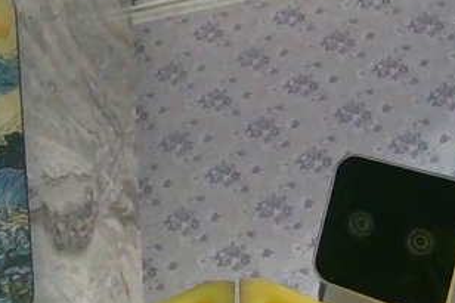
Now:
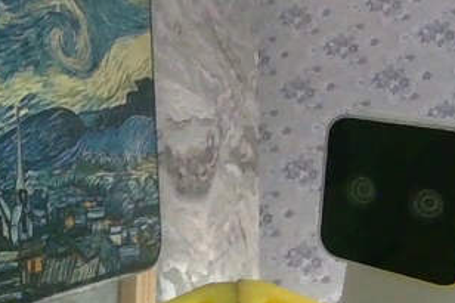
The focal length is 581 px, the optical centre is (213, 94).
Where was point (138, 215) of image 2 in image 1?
[9, 265]
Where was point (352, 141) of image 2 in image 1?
moved
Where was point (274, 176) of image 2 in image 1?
[156, 229]
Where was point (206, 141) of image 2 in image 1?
[84, 196]
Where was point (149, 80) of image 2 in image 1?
[19, 135]
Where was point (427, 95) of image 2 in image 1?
[296, 142]
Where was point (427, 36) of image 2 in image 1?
[294, 87]
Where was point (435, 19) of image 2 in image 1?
[299, 72]
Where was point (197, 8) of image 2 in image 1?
[73, 66]
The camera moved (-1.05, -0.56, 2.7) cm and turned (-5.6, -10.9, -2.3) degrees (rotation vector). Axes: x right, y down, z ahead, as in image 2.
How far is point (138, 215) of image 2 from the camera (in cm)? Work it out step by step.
Match in image 1: (9, 265)
Lens distortion: small
With the camera's turn undone = (9, 265) rotated by (5.6, 10.9, 2.3) degrees = (125, 193)
Disparity in y = 193 - 215 = -22 px
Pixels from centre = 193 - 94 = 99 px
Depth = (focal length * move down - pixels from centre * move ahead) / disparity = (581 * (-0.56) - 99 * 2.7) / (-22) = (-325.36 - 267.3) / (-22) = -592.66 / (-22) = 26.9 cm
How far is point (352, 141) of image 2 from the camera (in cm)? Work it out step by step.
Match in image 1: it moved, so can't triangulate
Estimated depth: about 15.0 cm
